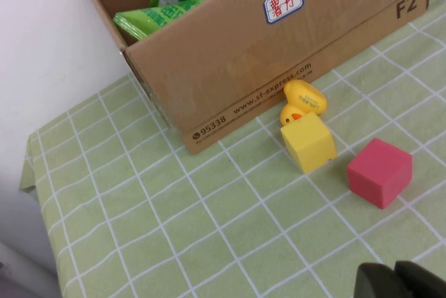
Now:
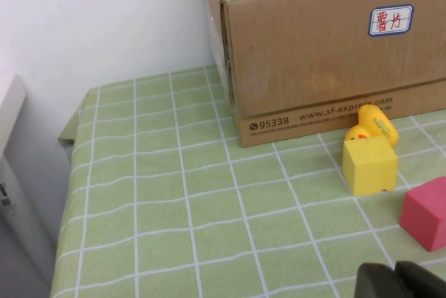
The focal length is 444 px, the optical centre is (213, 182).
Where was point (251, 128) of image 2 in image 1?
[194, 138]
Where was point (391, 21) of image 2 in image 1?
[284, 3]
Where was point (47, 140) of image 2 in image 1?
[9, 192]
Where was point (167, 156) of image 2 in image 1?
[128, 188]
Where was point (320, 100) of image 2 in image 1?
[246, 93]
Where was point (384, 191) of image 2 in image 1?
[329, 160]
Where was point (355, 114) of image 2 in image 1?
[282, 89]
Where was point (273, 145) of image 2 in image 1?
[220, 143]
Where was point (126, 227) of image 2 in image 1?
[119, 274]
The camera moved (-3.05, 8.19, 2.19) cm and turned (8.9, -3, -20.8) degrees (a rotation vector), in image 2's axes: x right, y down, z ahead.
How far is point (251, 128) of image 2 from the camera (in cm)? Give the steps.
Same point in image 1: (194, 138)
Lens distortion: small
With the camera's turn undone = (194, 138) rotated by (-8.9, 3, 20.8) degrees = (221, 206)
Disparity in y = 206 - 128 = 78 px
Pixels from centre = 206 - 182 = 24 px
Depth = (focal length × move down - pixels from centre × move ahead) / disparity = (444 × 8.19 - 24 × 2.19) / 78 = (3636.36 - 52.56) / 78 = 3583.8 / 78 = 45.9 cm
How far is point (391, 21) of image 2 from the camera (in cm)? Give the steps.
Same point in image 1: (284, 3)
Lens distortion: small
With the camera's turn undone = (284, 3) rotated by (-8.9, 3, 20.8) degrees = (349, 115)
Disparity in y = 115 - 21 = 94 px
Pixels from centre = 115 - 182 = -67 px
Depth = (focal length × move down - pixels from centre × move ahead) / disparity = (444 × 8.19 - (-67) × 2.19) / 94 = (3636.36 - (-146.73)) / 94 = 3783.09 / 94 = 40.2 cm
